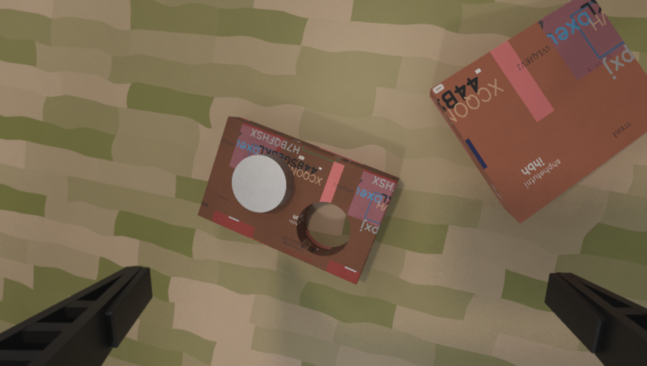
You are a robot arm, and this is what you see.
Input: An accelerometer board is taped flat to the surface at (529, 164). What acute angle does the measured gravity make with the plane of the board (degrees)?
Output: 66
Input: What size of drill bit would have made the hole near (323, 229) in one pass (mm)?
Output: 26
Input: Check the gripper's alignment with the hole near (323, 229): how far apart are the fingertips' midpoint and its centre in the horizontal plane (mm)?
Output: 26
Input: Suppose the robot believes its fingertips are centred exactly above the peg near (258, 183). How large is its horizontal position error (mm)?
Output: 57
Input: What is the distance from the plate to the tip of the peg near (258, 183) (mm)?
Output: 11
